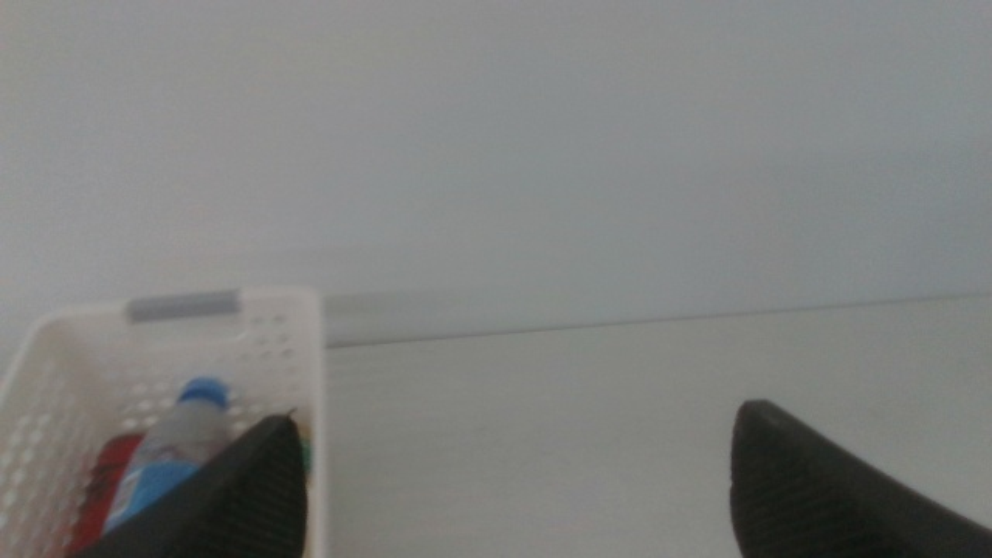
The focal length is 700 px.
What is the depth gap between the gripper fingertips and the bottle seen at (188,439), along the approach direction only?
29.5 cm.
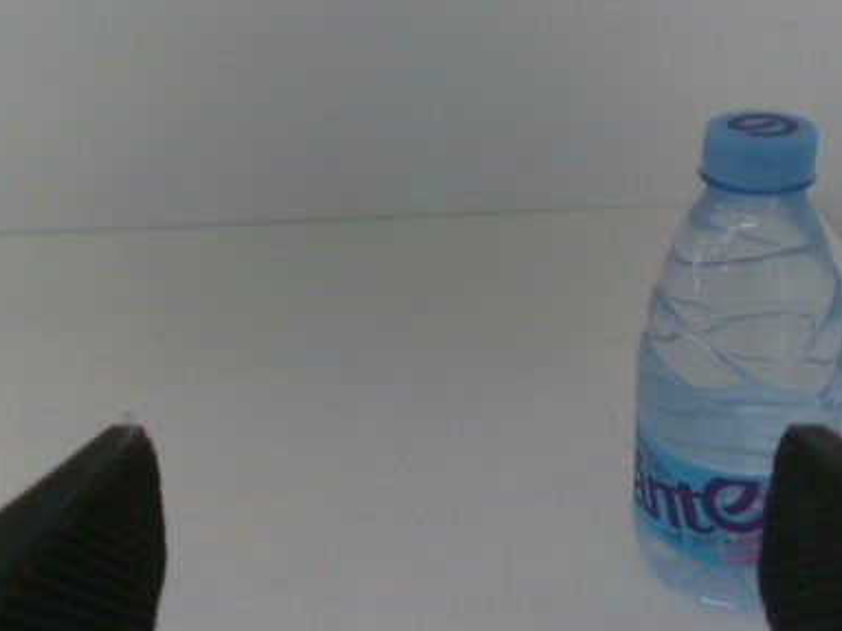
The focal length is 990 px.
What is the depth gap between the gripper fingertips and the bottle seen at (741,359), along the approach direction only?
16.0 cm.
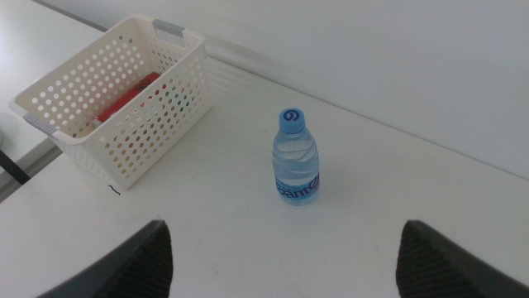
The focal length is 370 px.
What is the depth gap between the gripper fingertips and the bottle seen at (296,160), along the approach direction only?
33.8 cm.
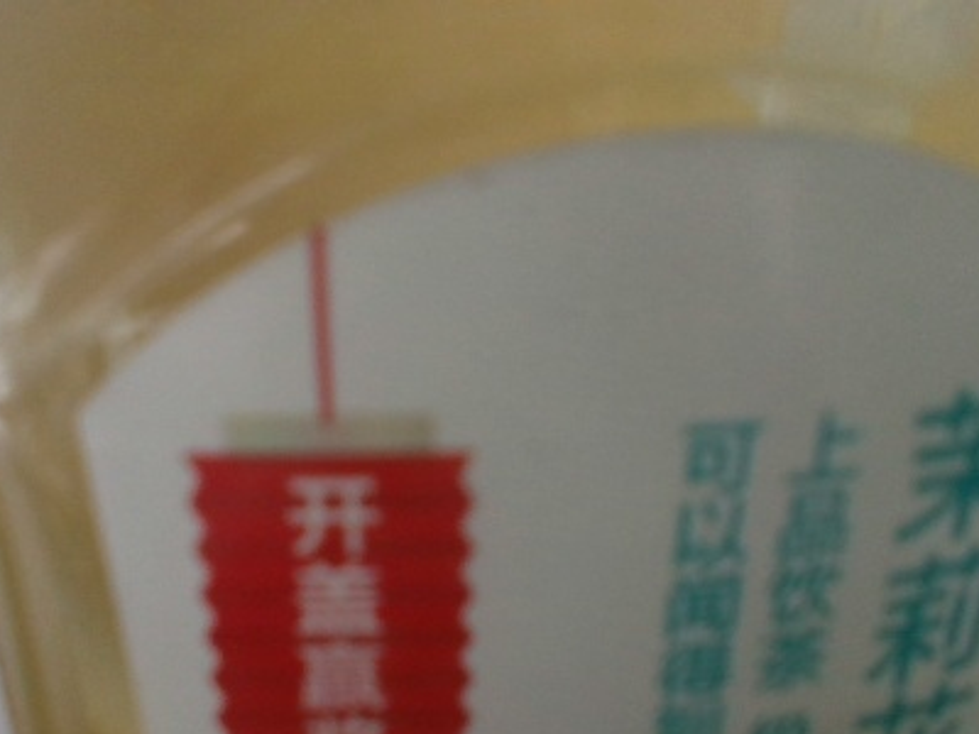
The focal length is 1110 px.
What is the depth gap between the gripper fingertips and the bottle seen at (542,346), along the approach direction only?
5.6 cm.
